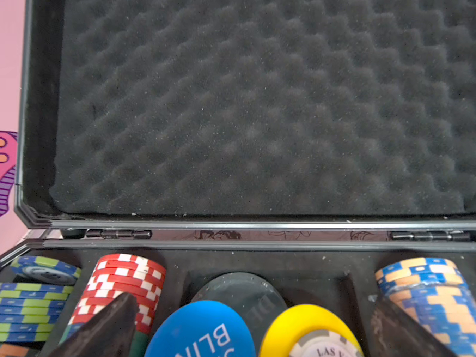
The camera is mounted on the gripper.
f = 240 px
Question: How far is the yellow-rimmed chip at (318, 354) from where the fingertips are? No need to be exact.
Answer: 4 cm

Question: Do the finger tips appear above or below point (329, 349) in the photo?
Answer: Above

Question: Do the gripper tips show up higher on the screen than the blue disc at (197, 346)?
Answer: Yep

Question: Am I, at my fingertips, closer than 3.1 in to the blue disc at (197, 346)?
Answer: Yep

